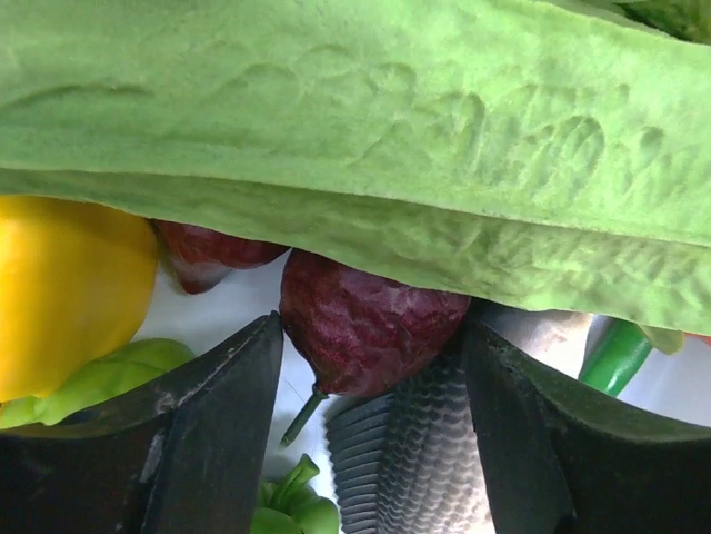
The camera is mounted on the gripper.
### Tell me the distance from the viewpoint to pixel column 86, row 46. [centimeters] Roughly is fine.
approx. 6 centimeters

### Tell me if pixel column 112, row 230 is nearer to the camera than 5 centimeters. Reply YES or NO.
NO

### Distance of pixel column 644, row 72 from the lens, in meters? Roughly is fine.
approx. 0.09 meters

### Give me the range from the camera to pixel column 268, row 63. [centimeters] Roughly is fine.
approx. 7 centimeters

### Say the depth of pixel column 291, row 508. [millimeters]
approx. 158 millimeters

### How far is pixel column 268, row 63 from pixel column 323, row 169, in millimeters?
approx. 17 millimeters

